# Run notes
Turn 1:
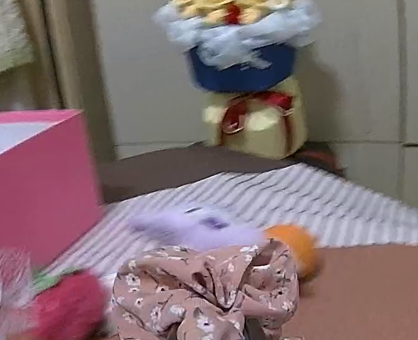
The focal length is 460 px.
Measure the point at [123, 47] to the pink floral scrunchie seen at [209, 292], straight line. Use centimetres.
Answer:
105
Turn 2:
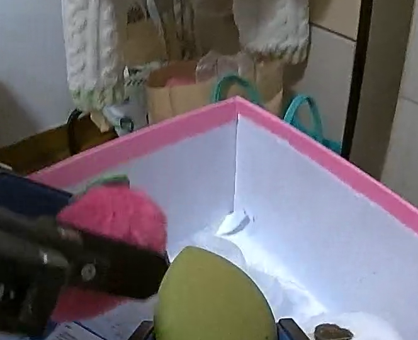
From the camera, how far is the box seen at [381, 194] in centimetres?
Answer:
22
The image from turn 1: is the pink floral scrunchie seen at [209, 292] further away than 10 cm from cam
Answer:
yes
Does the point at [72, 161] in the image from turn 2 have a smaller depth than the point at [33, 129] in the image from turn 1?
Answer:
yes
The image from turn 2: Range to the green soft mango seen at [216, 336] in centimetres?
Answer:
12
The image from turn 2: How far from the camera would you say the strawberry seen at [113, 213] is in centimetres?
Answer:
16
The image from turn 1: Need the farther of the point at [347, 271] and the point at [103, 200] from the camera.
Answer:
point at [103, 200]
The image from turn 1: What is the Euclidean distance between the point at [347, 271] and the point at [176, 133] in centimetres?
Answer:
86
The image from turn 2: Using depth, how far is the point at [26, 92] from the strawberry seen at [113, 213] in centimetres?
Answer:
146
